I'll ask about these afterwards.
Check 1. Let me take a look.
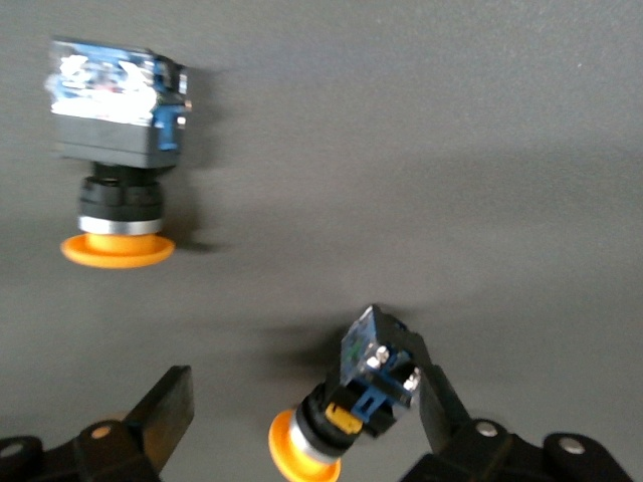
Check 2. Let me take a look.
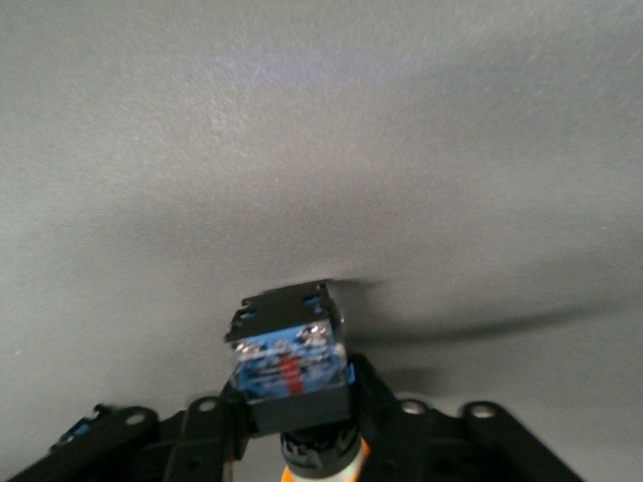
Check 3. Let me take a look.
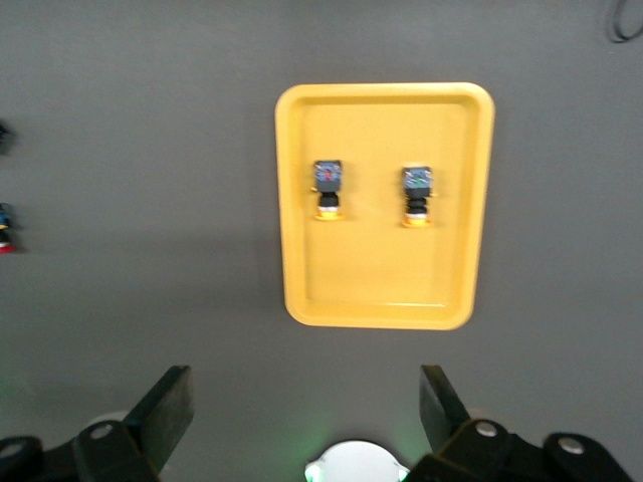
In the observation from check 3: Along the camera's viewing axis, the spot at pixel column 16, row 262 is 62.4cm out.
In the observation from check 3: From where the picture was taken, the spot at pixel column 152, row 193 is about 56.5cm away.
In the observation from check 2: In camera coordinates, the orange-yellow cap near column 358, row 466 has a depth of 8.4cm.
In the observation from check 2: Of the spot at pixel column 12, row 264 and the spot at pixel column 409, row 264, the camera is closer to the spot at pixel column 409, row 264.
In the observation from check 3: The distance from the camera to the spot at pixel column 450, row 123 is 49.4cm.
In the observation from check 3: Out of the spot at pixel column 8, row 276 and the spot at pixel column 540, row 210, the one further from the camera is the spot at pixel column 8, row 276.
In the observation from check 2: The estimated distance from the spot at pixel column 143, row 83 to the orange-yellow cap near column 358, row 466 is 13.0cm.
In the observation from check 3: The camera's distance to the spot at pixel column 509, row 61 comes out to 46.6cm.
